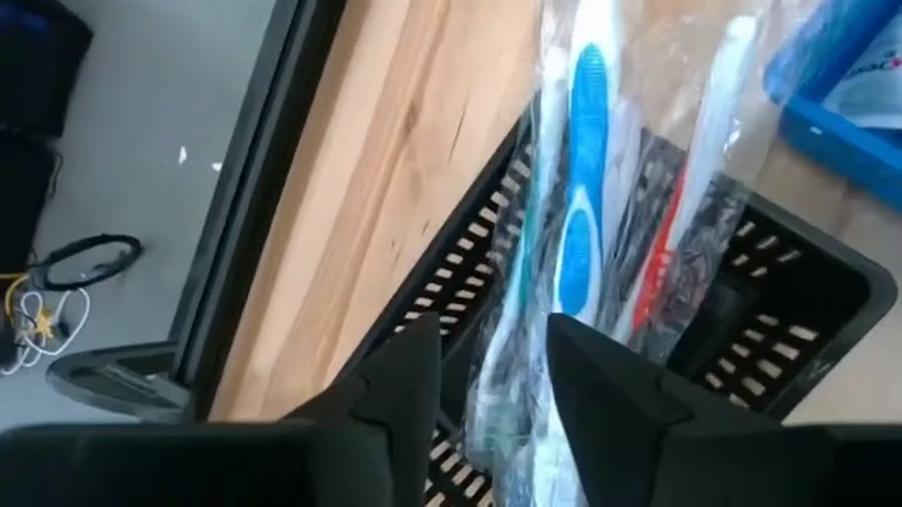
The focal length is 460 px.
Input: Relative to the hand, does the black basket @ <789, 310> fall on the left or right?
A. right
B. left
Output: A
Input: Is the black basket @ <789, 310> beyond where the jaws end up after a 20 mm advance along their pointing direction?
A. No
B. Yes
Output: B
